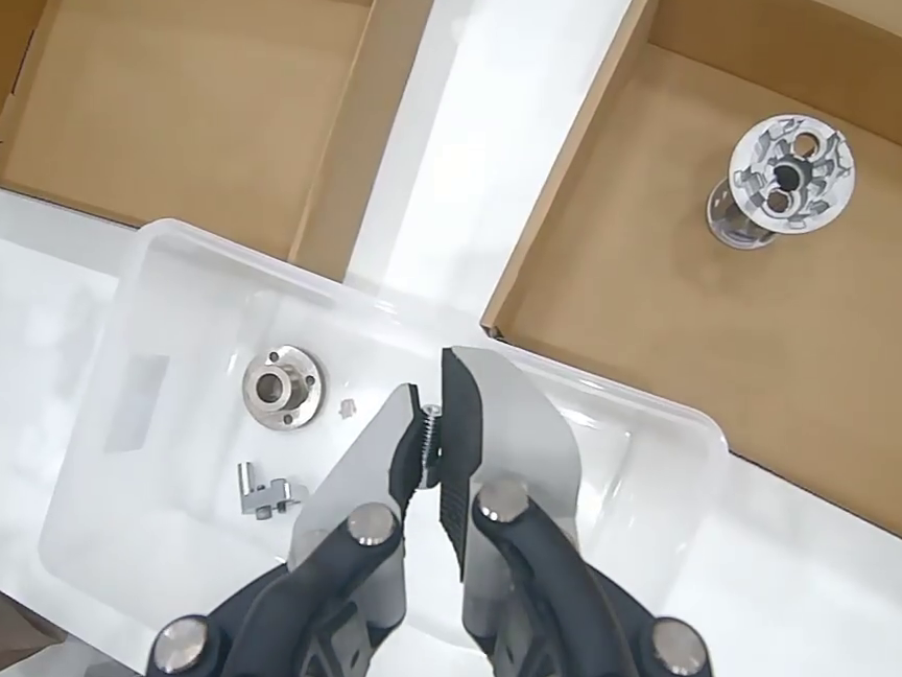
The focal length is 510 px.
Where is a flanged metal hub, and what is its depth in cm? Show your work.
Pixel: (280, 388)
Edges: (283, 346), (283, 432)
Apparent size = 432 - 346 = 86 px
Actual size: about 5.6 cm
Depth = focal length * actual size / apparent size = 510 * 5.6 / 86 = 33.2 cm
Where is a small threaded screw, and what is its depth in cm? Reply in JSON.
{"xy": [428, 436], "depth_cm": 12.1}
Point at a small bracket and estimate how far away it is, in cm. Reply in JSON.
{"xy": [261, 497], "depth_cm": 32.5}
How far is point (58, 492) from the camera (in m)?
0.271
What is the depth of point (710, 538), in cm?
29.7
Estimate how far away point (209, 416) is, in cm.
34.7
